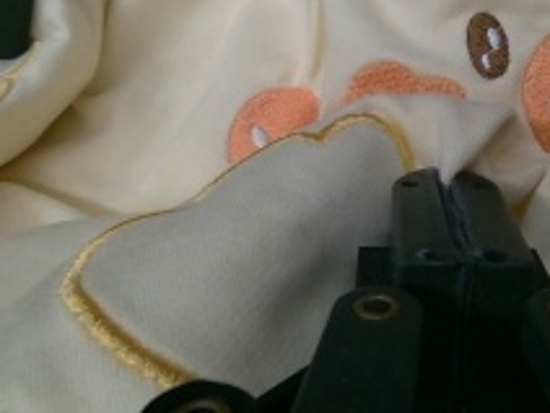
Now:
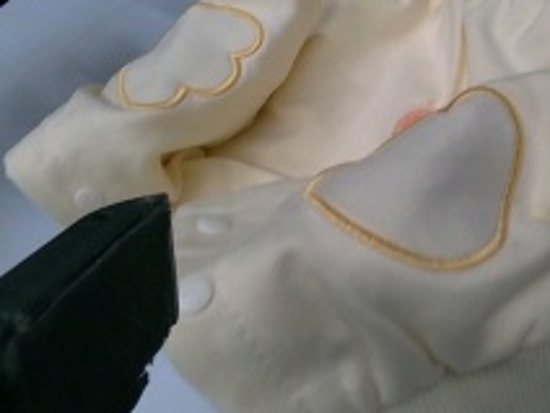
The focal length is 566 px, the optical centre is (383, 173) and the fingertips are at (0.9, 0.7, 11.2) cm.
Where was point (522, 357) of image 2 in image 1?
out of view
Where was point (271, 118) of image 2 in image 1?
[72, 117]
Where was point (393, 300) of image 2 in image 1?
out of view
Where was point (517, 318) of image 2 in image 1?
out of view
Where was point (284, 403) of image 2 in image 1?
out of view
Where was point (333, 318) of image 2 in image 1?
out of view
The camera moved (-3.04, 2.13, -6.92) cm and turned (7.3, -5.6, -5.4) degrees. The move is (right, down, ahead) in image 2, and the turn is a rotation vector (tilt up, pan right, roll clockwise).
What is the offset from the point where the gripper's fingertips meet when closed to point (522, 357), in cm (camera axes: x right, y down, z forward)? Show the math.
Match in image 1: out of view, so can't triangulate
Depth by eye ≈ 13.8 cm
Right of the camera = (x - centre x) * depth / focal length = (522 - 383) * 13.8 / 566 = 3.4 cm
Down from the camera = (y - centre y) * depth / focal length = (357 - 173) * 13.8 / 566 = 4.5 cm
Offset = (right, down, depth) - fingertips = (3.4, 4.5, 13.8) - (0.9, 0.7, 11.2) = (2.5, 3.8, 2.6) cm
If I closed now, would that point be between the fingertips? no
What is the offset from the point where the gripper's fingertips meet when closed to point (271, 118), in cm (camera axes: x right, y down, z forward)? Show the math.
Match in image 1: (72, 117)
Lens distortion: small
With the camera's turn undone = (72, 117) rotated by (-7.3, 5.6, 5.4) degrees = (145, 165)
Parallax in x = 145 - 271 = -126 px
Pixels from centre = 145 - 383 = -238 px
Depth = (focal length * move right - pixels from centre * move ahead) / parallax = (566 * (-3.04) - (-238) * (-6.92)) / (-126) = (-1720.64 - 1646.96) / (-126) = -3367.6 / (-126) = 26.7 cm
Right of the camera = (x - centre x) * depth / focal length = (271 - 383) * 26.7 / 566 = -5.3 cm
Down from the camera = (y - centre y) * depth / focal length = (118 - 173) * 26.7 / 566 = -2.6 cm
Offset = (right, down, depth) - fingertips = (-5.3, -2.6, 26.7) - (0.9, 0.7, 11.2) = (-6.2, -3.3, 15.5) cm
If I closed now, would that point be between the fingertips? no
